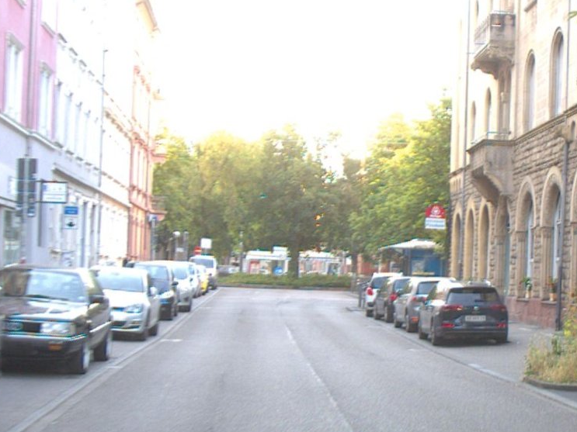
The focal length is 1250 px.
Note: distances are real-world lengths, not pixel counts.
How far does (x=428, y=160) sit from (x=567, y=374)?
168 ft

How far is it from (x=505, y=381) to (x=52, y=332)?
671 centimetres

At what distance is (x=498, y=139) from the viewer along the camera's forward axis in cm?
3858

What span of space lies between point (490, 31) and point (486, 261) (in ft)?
29.0

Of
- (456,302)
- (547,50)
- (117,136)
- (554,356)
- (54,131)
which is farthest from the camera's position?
(117,136)

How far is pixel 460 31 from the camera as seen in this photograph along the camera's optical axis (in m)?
50.7

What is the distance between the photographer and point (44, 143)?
40.7 m

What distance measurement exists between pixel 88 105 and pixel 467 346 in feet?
93.6

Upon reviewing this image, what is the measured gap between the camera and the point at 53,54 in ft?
140

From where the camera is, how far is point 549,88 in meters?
34.4

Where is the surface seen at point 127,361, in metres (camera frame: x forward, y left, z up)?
(20.07, 2.55, -2.22)

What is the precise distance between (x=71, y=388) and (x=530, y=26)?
2476cm

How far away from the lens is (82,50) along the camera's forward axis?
50.7 meters

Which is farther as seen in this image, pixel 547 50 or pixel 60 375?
pixel 547 50

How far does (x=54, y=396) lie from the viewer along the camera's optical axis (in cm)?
1443

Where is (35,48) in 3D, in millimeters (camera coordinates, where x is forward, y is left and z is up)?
(39347, 7734, 4892)

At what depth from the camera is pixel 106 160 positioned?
5896 cm

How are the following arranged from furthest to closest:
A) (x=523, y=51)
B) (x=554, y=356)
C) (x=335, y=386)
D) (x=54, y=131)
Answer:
(x=54, y=131) > (x=523, y=51) > (x=554, y=356) > (x=335, y=386)

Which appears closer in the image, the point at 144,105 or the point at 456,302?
the point at 456,302

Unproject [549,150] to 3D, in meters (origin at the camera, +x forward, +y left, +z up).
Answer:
(34.17, -7.17, 1.74)

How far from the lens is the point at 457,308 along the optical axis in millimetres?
28028

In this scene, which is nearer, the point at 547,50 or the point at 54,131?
the point at 547,50

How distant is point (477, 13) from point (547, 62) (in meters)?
13.1
